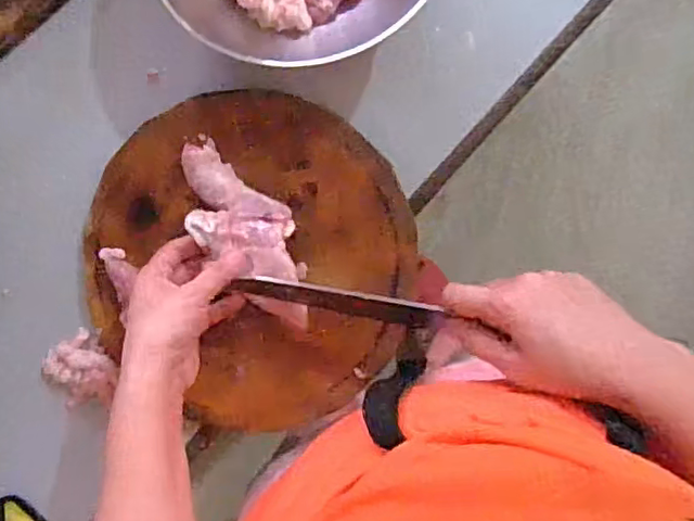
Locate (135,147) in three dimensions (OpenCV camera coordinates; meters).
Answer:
(-0.185, -0.098, 0.538)

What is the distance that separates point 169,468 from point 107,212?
0.764 feet

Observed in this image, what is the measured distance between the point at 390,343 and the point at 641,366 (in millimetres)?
196

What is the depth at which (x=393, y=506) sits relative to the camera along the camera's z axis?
334 mm

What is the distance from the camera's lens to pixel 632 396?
1.320 ft

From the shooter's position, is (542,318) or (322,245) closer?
(542,318)

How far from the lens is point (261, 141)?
54.7 cm

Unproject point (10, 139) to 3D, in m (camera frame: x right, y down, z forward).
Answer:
(-0.325, -0.115, 0.577)

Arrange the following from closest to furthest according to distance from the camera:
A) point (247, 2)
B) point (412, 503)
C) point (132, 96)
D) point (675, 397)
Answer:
1. point (412, 503)
2. point (675, 397)
3. point (247, 2)
4. point (132, 96)

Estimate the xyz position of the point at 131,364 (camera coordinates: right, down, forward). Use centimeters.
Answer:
(-14.7, 7.1, 43.3)

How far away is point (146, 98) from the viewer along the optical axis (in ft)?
1.889

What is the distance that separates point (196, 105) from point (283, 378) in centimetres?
24.4

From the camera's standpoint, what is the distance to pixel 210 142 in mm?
534

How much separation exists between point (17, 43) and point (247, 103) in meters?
0.234

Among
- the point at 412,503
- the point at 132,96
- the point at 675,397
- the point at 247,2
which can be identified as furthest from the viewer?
the point at 132,96

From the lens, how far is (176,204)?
548 mm

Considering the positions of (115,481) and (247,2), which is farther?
(247,2)

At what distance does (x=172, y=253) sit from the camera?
0.509m

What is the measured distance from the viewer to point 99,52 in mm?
566

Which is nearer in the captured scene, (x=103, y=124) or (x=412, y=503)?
(x=412, y=503)

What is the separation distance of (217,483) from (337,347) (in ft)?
0.520

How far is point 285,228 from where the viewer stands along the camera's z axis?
51.7 centimetres

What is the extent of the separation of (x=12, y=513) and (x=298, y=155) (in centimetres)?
40.7
